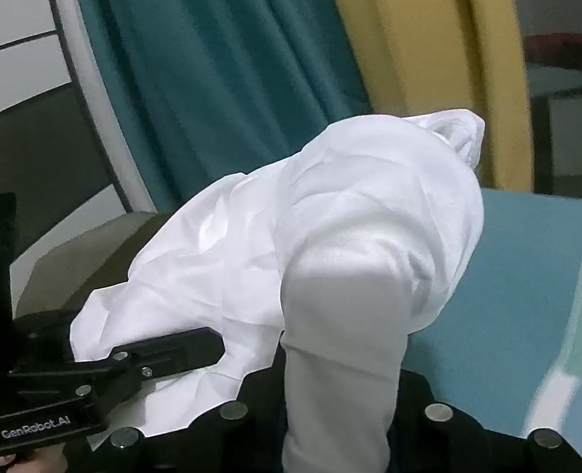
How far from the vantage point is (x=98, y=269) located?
431 millimetres

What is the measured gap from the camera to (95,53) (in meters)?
0.566

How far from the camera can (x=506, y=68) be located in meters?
0.353

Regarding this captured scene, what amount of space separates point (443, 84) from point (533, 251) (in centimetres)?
27.2

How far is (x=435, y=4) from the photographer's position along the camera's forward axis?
1.252ft

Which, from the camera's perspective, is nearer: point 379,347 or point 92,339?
point 379,347

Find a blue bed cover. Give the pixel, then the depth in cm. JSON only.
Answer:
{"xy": [541, 274], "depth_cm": 26.9}

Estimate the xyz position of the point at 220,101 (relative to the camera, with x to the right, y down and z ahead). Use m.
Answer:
(-0.140, -0.257, 0.650)

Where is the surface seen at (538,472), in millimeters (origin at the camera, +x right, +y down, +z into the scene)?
(49, 48, 48)

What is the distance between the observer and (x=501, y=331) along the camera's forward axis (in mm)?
238

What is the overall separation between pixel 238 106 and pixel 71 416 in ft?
2.083

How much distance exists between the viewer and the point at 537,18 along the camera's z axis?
50.0cm

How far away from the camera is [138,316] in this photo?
6.27 inches

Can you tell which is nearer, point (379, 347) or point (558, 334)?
point (379, 347)

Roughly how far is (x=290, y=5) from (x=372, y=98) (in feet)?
0.680

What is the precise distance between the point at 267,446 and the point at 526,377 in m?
0.213

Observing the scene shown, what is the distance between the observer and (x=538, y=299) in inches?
9.74

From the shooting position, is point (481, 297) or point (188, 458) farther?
point (481, 297)
